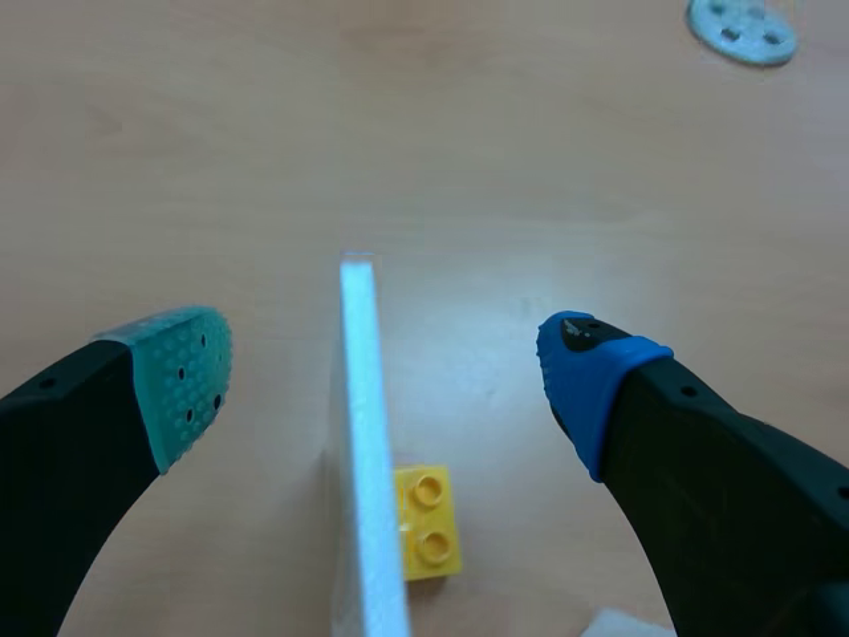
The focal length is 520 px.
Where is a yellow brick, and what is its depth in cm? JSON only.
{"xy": [426, 522], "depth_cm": 16.6}
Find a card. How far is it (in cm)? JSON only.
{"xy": [365, 385], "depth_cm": 8.7}
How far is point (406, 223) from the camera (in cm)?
23.4
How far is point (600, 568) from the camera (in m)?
0.176
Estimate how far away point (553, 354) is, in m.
0.121
